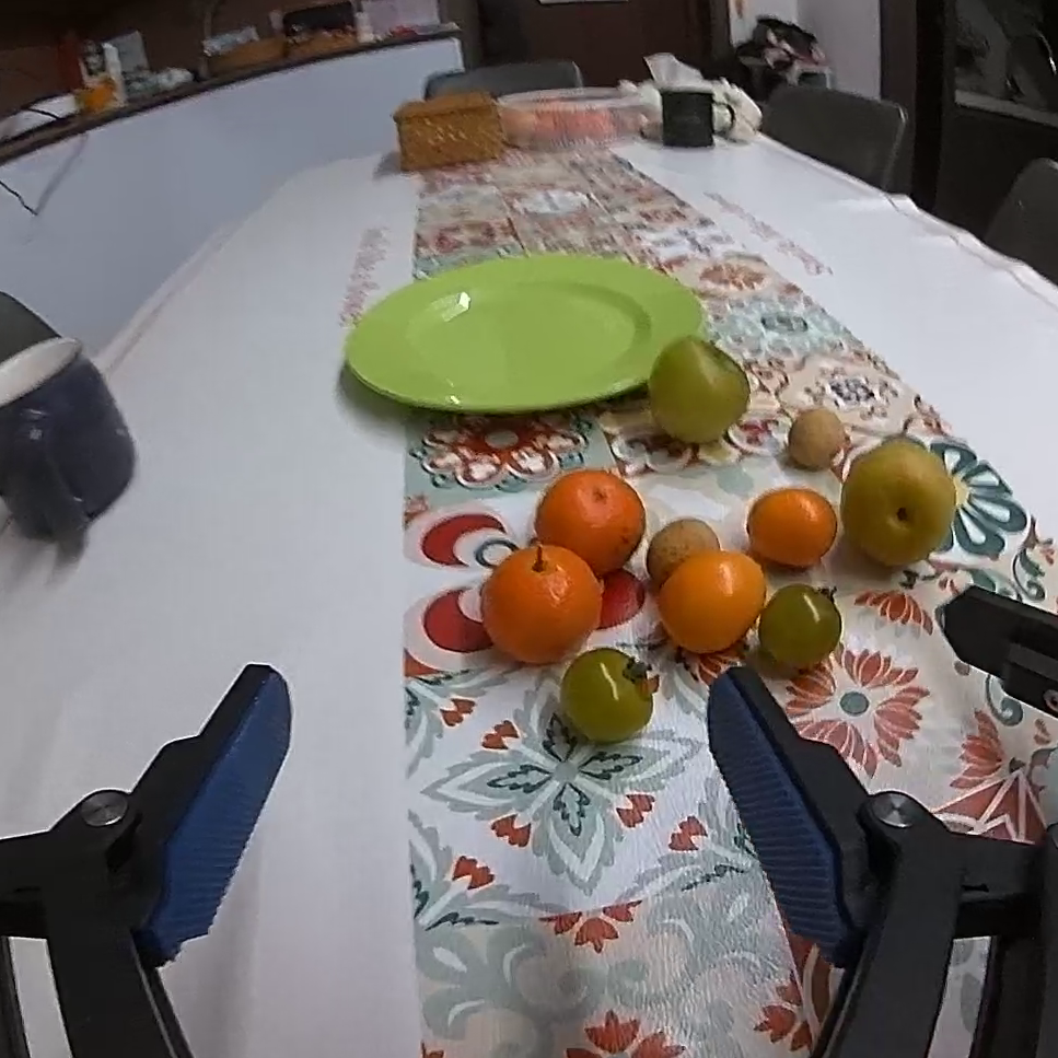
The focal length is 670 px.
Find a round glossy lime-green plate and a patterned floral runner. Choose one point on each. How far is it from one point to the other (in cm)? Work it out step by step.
Round glossy lime-green plate: pixel (545, 329), depth ≈ 41.7 cm
Patterned floral runner: pixel (624, 1011), depth ≈ 13.2 cm
Offset in the image plane ≈ 23.7 cm
Depth offset = 41.7 − 13.2 = 28.5 cm
Total distance = √(offset in the image plane² + depth offset²) = √(23.7² + 28.5²) = 37.1 cm
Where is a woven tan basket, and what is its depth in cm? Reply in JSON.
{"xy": [453, 127], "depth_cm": 88.7}
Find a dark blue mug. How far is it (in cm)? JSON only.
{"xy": [53, 433], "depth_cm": 28.8}
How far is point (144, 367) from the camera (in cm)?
48.1
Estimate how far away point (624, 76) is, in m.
2.117
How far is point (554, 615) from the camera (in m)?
0.209
